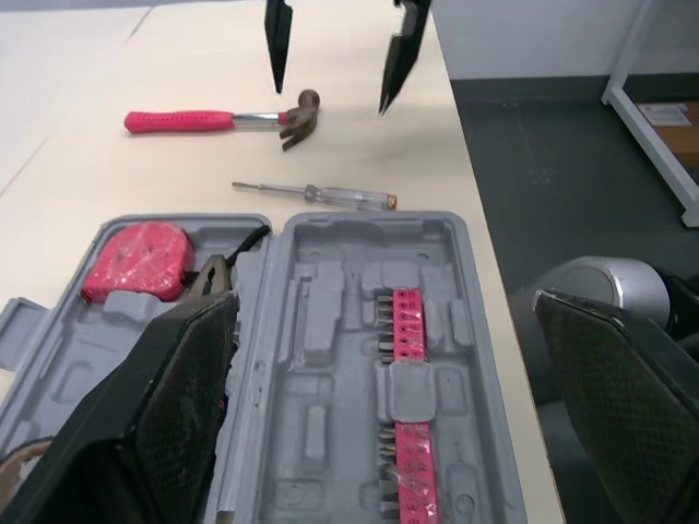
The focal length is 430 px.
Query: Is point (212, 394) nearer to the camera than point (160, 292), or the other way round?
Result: point (212, 394)
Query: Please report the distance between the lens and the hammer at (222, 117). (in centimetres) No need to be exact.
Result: 38
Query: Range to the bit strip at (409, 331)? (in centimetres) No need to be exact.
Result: 23
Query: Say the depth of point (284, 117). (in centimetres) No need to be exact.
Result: 38
